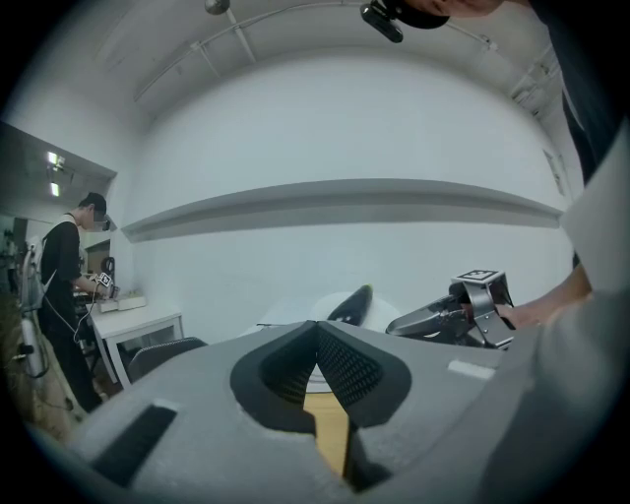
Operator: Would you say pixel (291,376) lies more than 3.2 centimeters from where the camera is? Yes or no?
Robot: yes
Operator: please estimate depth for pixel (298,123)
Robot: 65.9 centimeters
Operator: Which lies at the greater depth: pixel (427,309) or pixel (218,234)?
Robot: pixel (218,234)
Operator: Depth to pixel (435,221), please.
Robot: 71.6 centimeters
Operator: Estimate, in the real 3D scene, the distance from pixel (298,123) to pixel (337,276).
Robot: 84.9 centimeters
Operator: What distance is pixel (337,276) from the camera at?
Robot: 74.3 centimeters
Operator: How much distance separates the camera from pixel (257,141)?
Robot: 68.2 centimeters
